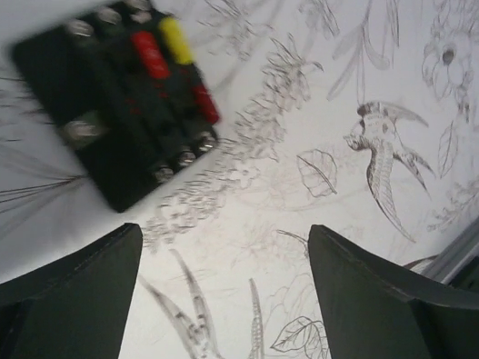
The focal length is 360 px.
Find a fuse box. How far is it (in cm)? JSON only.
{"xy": [112, 97], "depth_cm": 14.8}
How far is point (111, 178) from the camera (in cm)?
16.8
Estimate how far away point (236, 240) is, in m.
0.221
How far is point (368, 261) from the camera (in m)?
0.099
